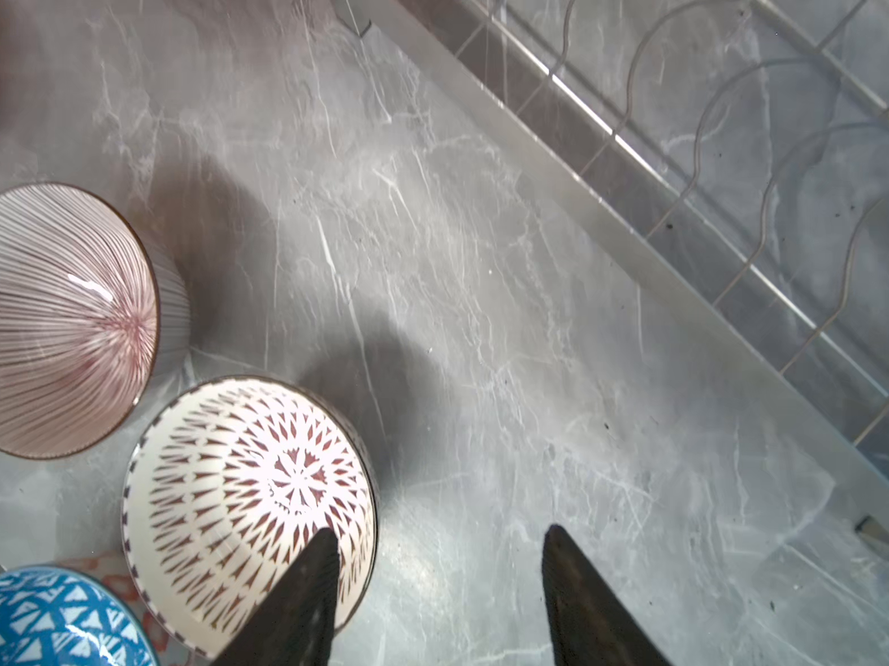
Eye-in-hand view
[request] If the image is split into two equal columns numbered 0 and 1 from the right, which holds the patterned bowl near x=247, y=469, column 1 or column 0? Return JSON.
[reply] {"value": "column 1"}
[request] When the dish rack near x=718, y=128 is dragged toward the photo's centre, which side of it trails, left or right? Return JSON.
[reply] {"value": "right"}
